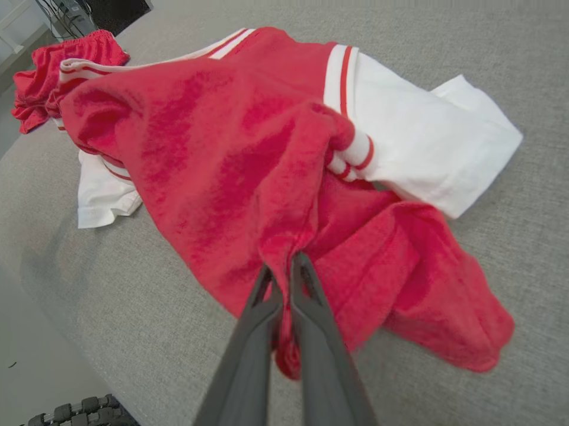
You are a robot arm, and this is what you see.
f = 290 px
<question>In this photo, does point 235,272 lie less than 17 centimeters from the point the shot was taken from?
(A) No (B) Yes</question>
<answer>(B) Yes</answer>
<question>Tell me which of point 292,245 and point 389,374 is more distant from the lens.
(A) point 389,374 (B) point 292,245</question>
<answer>(A) point 389,374</answer>
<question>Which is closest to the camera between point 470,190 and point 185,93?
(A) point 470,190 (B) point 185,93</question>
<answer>(A) point 470,190</answer>
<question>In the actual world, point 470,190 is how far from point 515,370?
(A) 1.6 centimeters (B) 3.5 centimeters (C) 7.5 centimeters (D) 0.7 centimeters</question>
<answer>(C) 7.5 centimeters</answer>
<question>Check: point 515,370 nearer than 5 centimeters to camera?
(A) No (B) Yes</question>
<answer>(A) No</answer>
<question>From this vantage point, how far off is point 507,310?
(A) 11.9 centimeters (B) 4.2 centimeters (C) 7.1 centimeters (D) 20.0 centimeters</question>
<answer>(A) 11.9 centimeters</answer>
